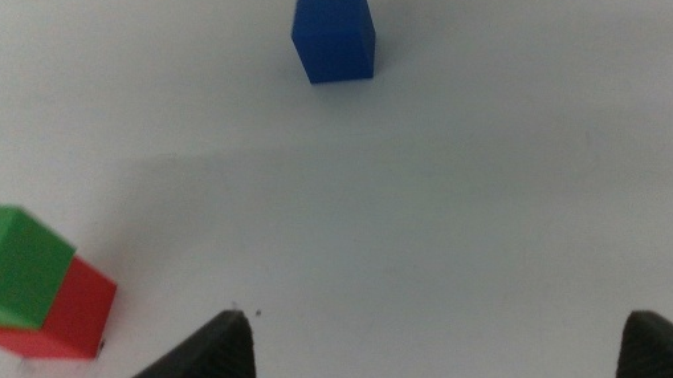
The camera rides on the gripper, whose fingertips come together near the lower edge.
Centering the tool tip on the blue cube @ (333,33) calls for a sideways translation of fifty-seven millimetres to the left.
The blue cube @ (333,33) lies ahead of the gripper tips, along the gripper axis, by three hundred forty-five millimetres.
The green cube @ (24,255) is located two hundred eighty-seven millimetres from the end effector's fingertips.
